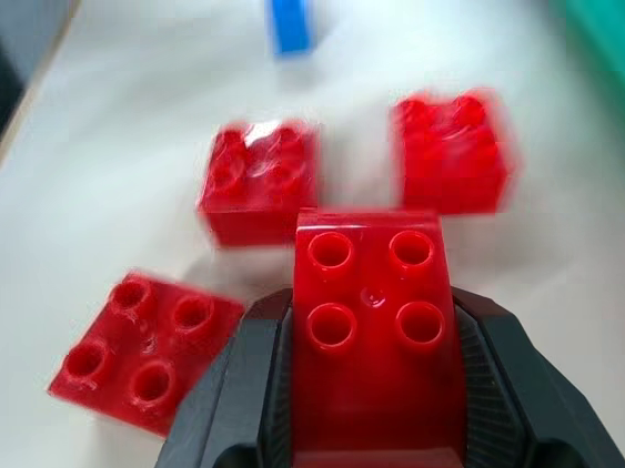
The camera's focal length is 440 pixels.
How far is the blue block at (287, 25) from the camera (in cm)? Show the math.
Real span ≈ 1.5 cm
Edges: (274, 27), (307, 23)
Span in the image = √((307 − 274)² + (27 − 23)²) = 33 px
Depth = focal length × real span / span in the image = 440 × 1.5 / 33 = 20.0 cm
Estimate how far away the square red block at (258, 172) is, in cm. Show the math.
Real span ≈ 3.9 cm
Edges: (258, 123), (258, 244)
Span in the image = 244 − 123 = 121 px
Depth = focal length × real span / span in the image = 440 × 3.9 / 121 = 14.2 cm
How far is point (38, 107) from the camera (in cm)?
20.6
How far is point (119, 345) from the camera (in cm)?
10.3
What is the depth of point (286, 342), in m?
0.073
